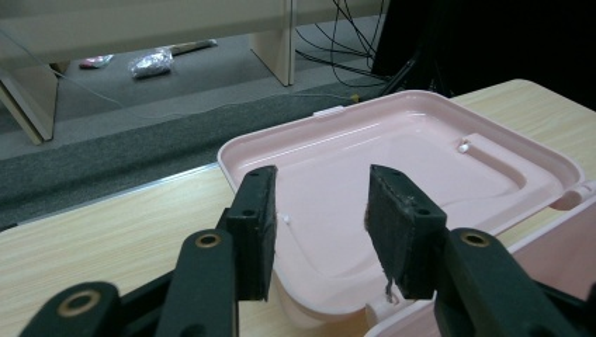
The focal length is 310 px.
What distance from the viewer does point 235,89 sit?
5.534 feet

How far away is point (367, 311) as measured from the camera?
128 millimetres

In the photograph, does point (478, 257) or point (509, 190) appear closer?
point (478, 257)

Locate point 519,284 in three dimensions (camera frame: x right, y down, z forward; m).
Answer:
(0.040, 0.021, 0.054)

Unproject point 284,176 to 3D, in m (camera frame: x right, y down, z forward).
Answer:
(-0.010, 0.006, 0.238)

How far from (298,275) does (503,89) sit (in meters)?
0.537

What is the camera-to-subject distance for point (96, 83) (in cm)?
170.5

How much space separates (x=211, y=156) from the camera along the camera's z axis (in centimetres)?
130.2

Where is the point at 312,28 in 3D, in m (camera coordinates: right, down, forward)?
(0.099, -0.927, 2.010)

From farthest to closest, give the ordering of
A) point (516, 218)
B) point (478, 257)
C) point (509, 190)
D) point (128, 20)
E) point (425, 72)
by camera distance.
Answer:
point (425, 72) → point (128, 20) → point (509, 190) → point (516, 218) → point (478, 257)

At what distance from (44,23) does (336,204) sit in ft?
4.638

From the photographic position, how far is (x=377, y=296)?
0.130 metres

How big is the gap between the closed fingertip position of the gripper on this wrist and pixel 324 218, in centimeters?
9.5

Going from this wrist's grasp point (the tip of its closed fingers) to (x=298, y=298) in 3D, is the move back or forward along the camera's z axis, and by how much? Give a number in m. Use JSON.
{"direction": "forward", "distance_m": 0.023}

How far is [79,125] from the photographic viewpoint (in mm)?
1433

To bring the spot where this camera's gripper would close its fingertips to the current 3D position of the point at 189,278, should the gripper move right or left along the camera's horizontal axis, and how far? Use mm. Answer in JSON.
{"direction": "left", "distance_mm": 30}

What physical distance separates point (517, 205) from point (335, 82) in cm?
162.4

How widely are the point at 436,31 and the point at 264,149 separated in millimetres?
1251

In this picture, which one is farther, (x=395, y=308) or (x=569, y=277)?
(x=569, y=277)

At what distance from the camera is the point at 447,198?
216 millimetres

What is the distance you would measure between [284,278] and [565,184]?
198 mm

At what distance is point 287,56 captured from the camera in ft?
5.220

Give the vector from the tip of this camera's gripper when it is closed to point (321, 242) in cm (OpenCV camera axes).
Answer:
(0.5, 3.8, 7.6)

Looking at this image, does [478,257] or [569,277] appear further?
[569,277]

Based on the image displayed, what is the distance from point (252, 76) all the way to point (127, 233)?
1617mm

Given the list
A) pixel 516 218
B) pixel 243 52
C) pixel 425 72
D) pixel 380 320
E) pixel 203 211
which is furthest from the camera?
pixel 243 52

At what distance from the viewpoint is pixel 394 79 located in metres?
1.348
